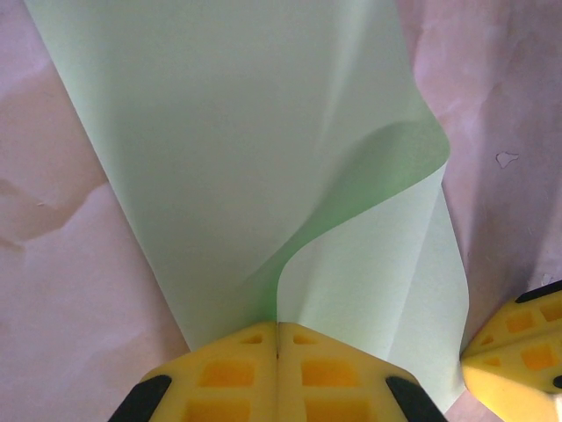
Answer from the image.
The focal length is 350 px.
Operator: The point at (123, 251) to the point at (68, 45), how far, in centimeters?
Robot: 4.3 cm
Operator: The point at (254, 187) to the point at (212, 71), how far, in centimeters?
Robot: 3.0 cm
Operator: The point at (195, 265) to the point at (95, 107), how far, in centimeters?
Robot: 4.1 cm
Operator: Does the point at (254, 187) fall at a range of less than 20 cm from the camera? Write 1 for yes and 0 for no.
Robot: 1
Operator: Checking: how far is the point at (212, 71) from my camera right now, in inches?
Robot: 3.2 in
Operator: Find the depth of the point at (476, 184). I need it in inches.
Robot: 5.3 in
